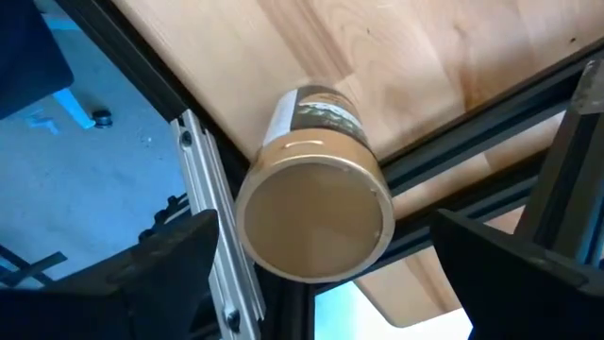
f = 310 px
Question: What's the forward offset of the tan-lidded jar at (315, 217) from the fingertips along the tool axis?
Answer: Roughly 1.2 cm

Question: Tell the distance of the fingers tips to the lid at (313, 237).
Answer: Roughly 2.1 cm

